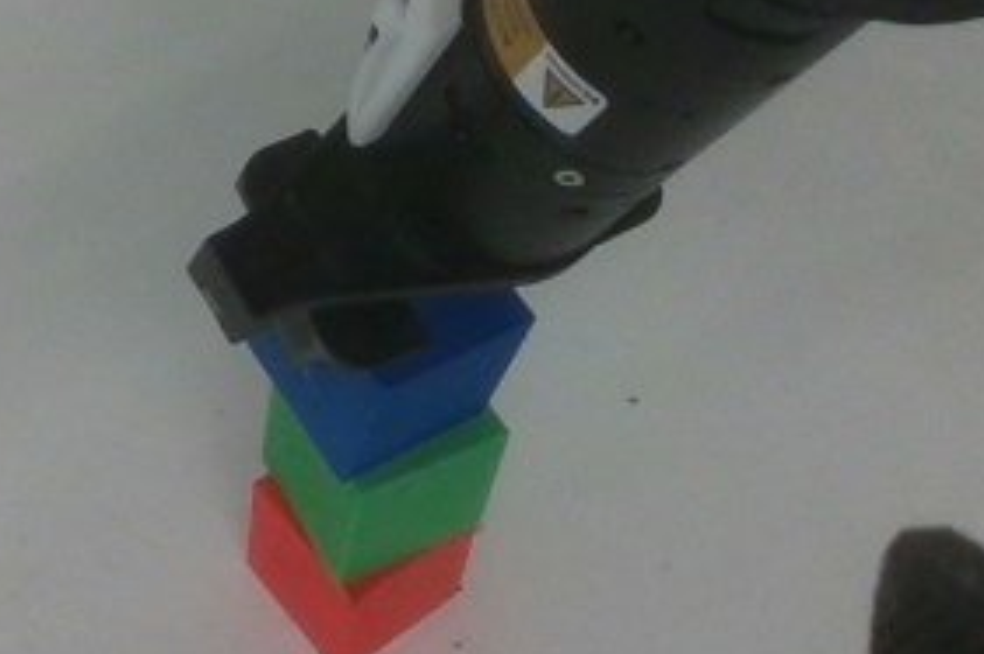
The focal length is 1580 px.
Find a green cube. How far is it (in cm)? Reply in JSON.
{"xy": [386, 515], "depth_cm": 44.3}
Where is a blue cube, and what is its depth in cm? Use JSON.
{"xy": [372, 410], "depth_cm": 40.3}
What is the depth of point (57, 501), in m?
0.540
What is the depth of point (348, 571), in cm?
46.0
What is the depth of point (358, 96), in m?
0.333
